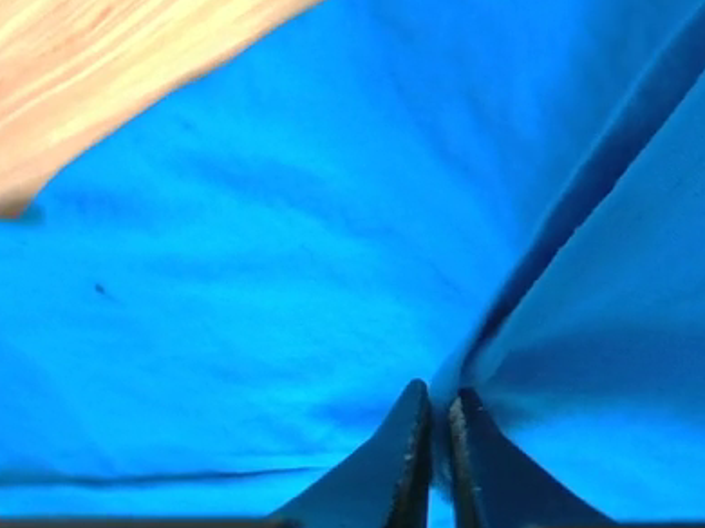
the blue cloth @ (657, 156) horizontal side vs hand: Right.
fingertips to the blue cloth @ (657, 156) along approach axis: 3.2 cm.
